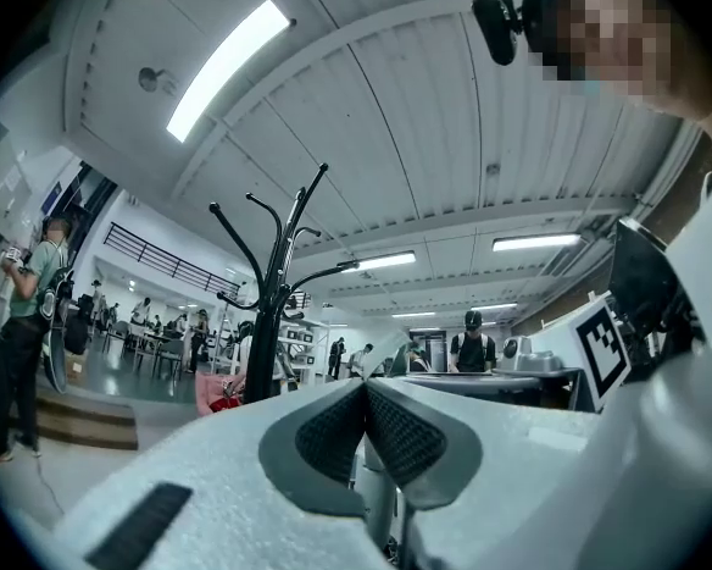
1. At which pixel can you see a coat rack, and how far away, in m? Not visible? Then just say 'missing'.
x=266, y=336, 0.37 meters
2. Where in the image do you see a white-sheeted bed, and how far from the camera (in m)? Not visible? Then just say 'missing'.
missing
